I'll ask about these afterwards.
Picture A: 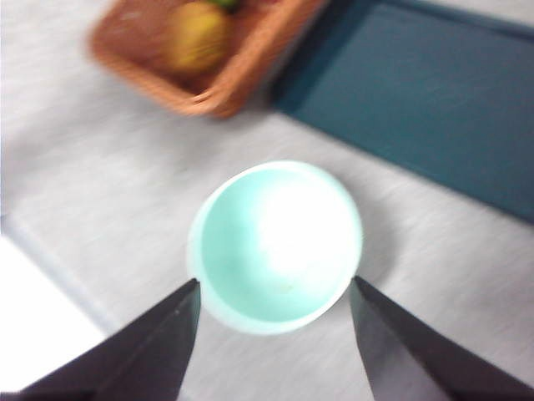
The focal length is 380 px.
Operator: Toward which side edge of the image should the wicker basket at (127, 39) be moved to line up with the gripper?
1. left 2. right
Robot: 2
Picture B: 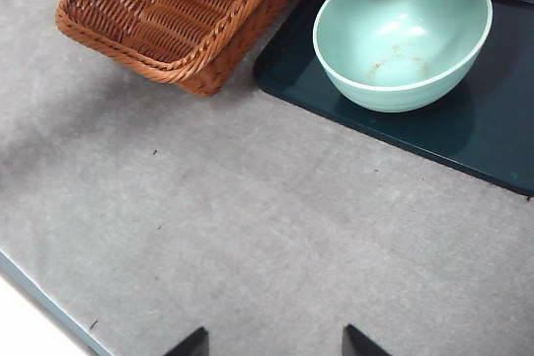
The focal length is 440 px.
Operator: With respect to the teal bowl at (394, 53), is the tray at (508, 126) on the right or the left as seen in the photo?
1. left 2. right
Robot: 2
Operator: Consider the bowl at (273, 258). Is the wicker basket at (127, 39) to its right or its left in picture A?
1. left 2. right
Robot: 1
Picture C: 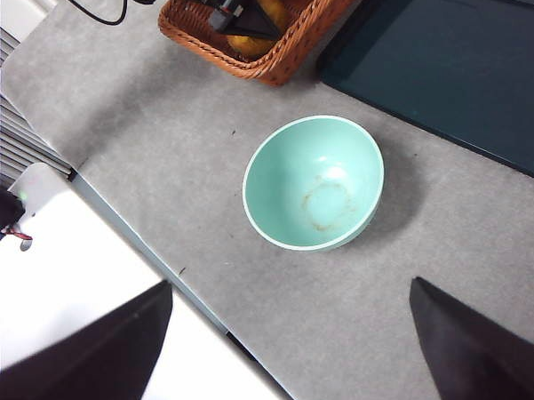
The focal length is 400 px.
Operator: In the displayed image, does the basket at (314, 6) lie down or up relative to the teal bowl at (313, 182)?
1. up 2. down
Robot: 1
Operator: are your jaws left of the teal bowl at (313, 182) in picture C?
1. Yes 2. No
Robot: 1
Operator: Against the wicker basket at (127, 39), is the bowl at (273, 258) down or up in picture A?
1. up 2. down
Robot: 2
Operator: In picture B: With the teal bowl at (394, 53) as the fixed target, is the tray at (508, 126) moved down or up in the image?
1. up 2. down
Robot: 1
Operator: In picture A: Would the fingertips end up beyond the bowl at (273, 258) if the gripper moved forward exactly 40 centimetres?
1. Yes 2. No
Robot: 1
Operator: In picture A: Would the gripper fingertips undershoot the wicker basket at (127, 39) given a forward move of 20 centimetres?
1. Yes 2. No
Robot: 1
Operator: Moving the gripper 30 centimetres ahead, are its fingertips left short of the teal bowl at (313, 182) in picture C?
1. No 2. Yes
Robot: 1
